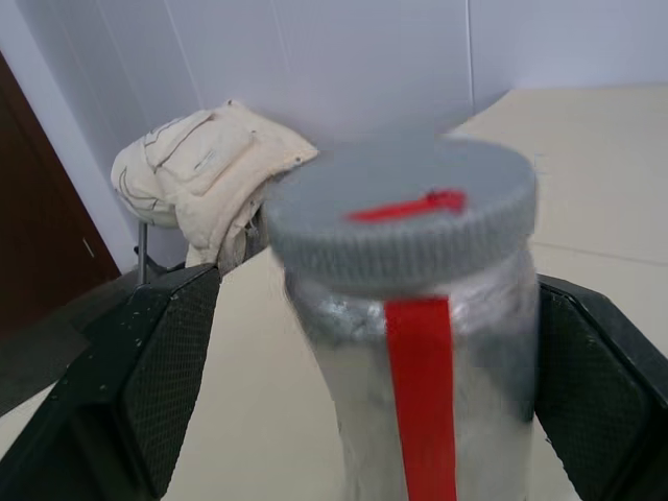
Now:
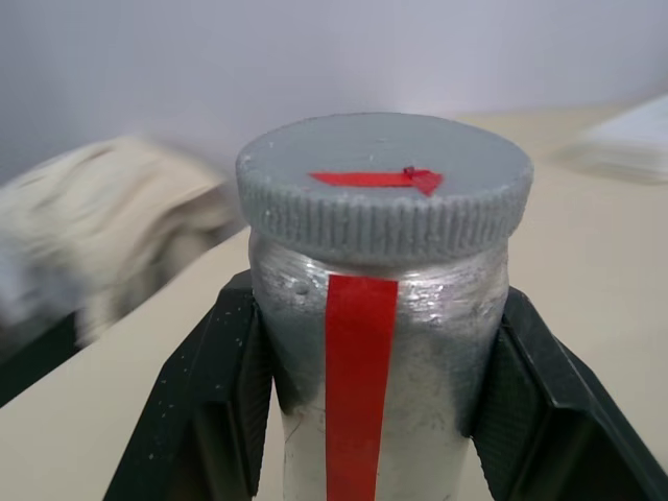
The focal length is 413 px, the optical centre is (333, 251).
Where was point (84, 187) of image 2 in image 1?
[191, 151]
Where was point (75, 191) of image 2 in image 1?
[183, 155]
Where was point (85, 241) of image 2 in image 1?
[189, 202]
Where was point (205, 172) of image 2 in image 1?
[306, 141]
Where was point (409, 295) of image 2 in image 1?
moved
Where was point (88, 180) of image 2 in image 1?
[195, 144]
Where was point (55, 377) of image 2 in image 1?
hidden
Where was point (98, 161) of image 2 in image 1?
[205, 127]
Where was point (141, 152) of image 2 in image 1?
[244, 120]
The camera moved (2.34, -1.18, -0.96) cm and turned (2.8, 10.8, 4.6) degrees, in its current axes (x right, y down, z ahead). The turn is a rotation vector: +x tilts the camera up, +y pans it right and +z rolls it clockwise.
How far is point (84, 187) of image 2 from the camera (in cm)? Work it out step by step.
Same point in image 1: (191, 151)
Lens distortion: small
Without the rotation = (191, 151) rotated by (-2.8, -10.8, -4.6) degrees = (91, 180)
Disparity in x = 91 − 84 = 7 px, too small to triangulate
Depth ≈ 77.5 cm
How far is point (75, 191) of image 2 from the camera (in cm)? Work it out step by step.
Same point in image 1: (183, 155)
Lens distortion: small
Without the rotation = (183, 155) rotated by (-2.8, -10.8, -4.6) degrees = (82, 185)
Disparity in x = 82 − 75 = 7 px, too small to triangulate
Depth ≈ 77.4 cm
